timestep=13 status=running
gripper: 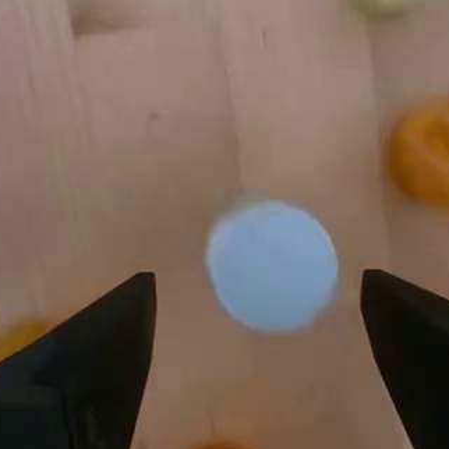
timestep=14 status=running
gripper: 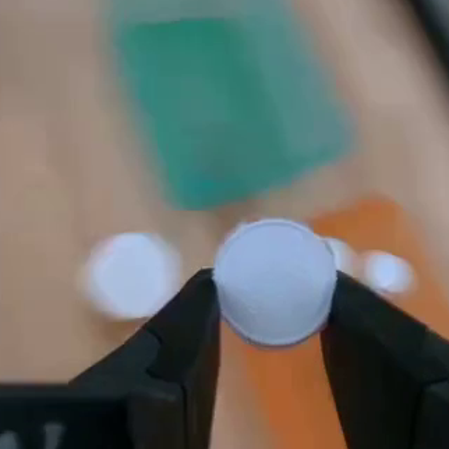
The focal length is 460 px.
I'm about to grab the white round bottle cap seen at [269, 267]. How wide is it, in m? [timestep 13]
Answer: 0.026 m.
